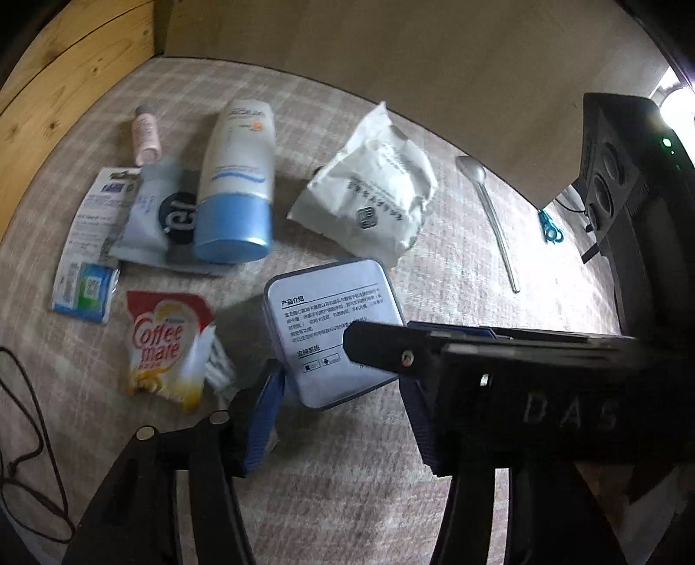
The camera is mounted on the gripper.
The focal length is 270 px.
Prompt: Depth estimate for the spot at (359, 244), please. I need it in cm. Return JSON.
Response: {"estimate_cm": 14.8}

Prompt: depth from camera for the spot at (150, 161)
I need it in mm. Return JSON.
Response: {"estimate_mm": 125}

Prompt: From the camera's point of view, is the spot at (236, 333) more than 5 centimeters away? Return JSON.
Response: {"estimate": true}

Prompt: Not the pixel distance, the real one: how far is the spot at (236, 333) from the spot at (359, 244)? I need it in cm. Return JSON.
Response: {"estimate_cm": 8.1}

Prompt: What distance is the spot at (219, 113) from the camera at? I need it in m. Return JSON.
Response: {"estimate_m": 0.158}

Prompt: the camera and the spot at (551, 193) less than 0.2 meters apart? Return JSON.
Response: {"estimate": false}

